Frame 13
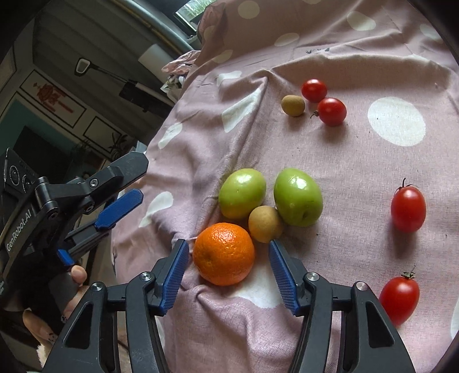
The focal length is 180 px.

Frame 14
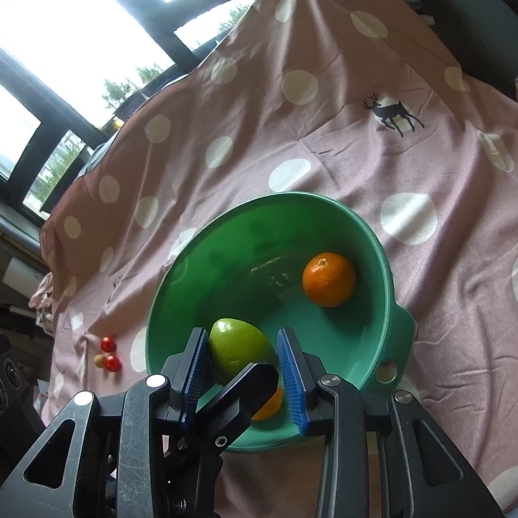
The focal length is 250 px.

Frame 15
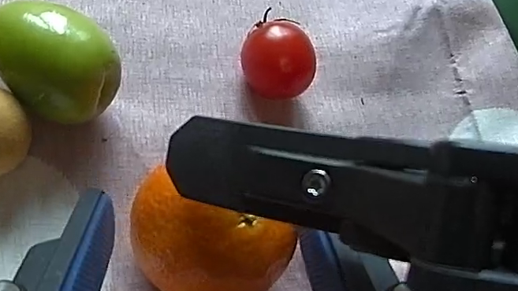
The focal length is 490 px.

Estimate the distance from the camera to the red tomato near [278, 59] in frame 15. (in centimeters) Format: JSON {"result_cm": 16.8}
